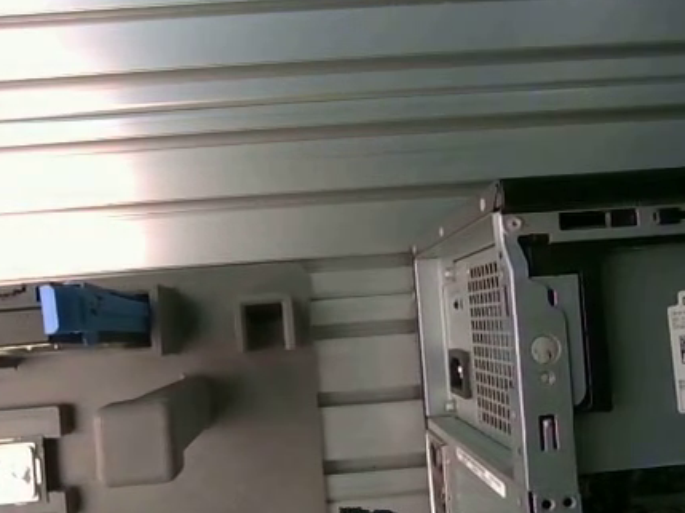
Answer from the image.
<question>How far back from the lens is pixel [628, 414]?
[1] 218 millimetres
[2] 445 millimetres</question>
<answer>1</answer>
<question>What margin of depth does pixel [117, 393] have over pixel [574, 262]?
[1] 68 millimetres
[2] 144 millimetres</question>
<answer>2</answer>
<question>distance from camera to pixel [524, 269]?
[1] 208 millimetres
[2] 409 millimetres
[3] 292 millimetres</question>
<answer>1</answer>
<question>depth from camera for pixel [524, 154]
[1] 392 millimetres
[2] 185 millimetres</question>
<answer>1</answer>
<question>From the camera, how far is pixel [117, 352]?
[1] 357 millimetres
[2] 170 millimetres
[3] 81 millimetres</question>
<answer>1</answer>
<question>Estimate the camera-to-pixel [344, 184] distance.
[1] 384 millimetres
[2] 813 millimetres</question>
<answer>1</answer>
